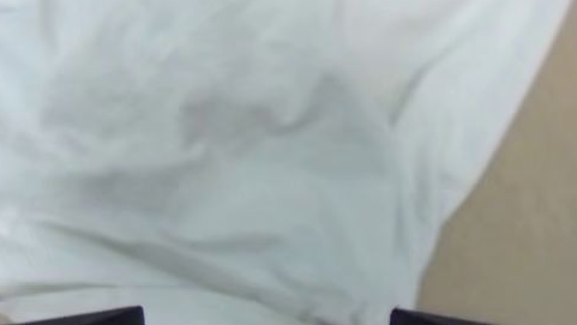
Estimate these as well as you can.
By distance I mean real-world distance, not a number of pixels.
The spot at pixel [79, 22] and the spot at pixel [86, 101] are 54 millimeters apart.
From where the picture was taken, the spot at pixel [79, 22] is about 217 millimeters away.
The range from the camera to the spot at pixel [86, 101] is 209 millimeters.
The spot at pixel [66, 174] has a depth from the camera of 199 millimeters.
